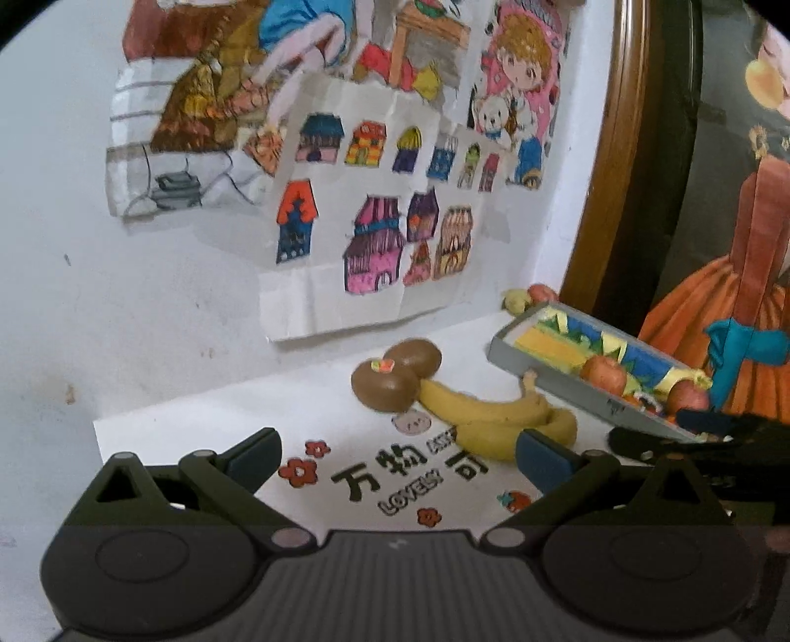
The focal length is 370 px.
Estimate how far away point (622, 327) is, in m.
0.811
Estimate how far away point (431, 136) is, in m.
0.360
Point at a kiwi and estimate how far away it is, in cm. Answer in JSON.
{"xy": [418, 355], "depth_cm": 38.9}
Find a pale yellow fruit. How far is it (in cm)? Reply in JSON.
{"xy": [454, 406], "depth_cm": 34.5}
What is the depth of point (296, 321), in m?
0.358
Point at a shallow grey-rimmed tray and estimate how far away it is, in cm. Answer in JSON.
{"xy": [572, 388], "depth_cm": 41.3}
